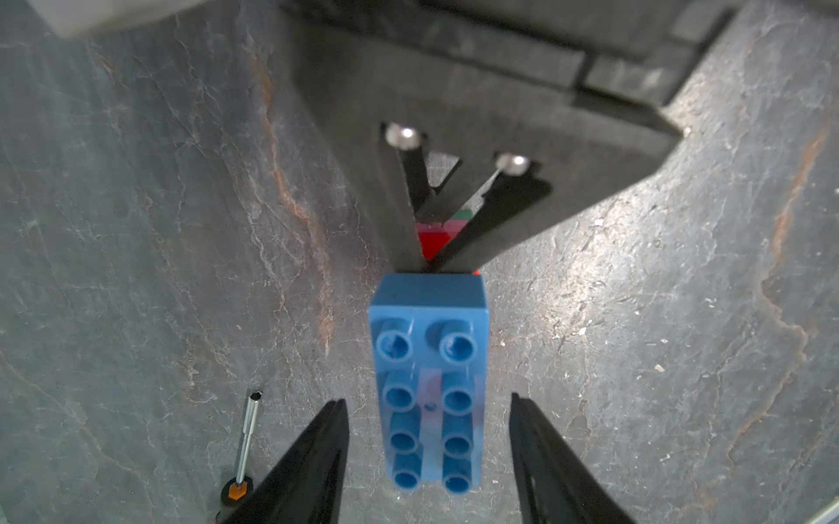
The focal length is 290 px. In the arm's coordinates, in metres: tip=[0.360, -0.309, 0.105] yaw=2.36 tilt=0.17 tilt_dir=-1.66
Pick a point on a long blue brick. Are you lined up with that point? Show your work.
Long blue brick: at (429, 363)
Where the gripper would land: (424, 421)
Error right in the image: about 0.002 m
Error up in the image: about 0.025 m
Image right, in the arm's axes = (cos(yaw), sin(yaw)) = (cos(2.36), sin(2.36)) = (-0.710, 0.704)
Image up, in the arm's axes = (-sin(yaw), cos(yaw)) = (-0.704, -0.710)
Move = error right * image right + error up * image up = 0.002 * (-0.710, 0.704) + 0.025 * (-0.704, -0.710) = (-0.019, -0.016) m
Target = tip + move = (0.360, -0.309) + (-0.019, -0.016) = (0.341, -0.325) m
Distance to move = sqrt((-0.019)^2 + (-0.016)^2) = 0.025 m
Lined up (within 0.02 m)? 0.025 >= 0.02, so no
